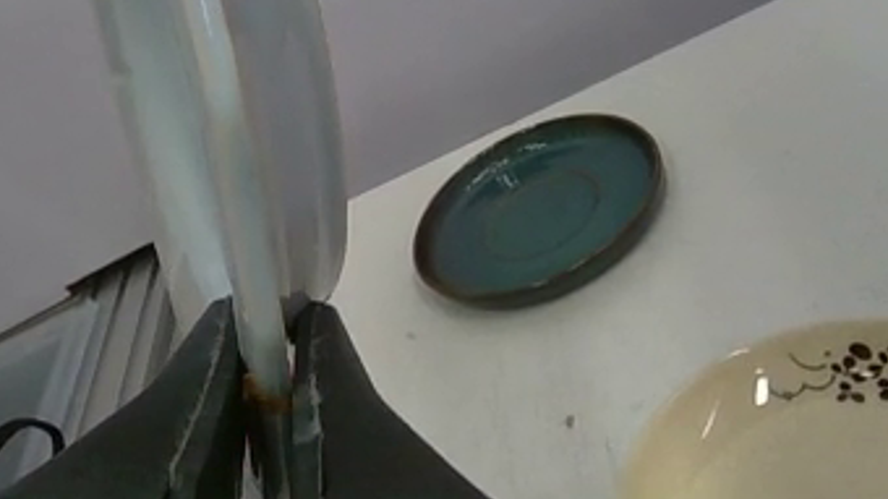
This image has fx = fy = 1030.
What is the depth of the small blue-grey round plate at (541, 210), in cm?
53.2
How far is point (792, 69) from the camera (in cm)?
53.2
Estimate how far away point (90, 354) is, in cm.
71.4
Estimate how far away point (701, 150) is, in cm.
52.4
